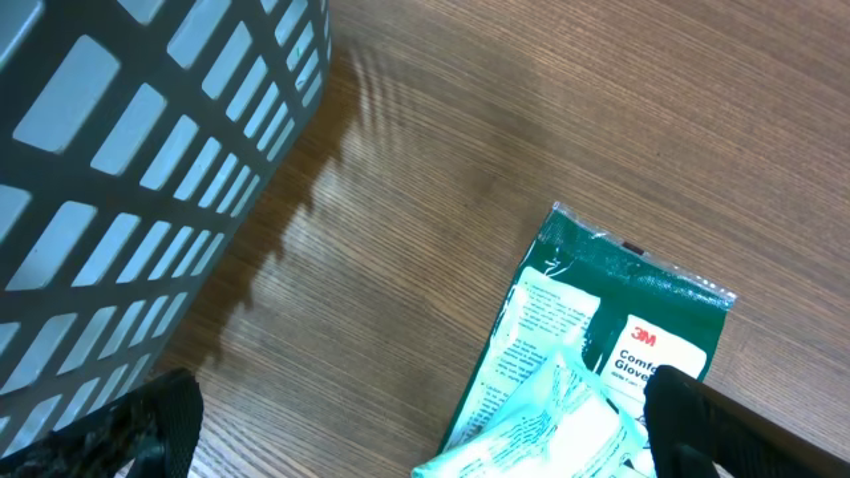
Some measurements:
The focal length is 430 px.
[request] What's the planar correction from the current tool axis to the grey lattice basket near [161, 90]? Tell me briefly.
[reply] 0.074 meters left and 0.057 meters up, then it's aligned.
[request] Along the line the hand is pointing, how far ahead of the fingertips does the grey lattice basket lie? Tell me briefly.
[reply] About 0.055 meters, forward only.
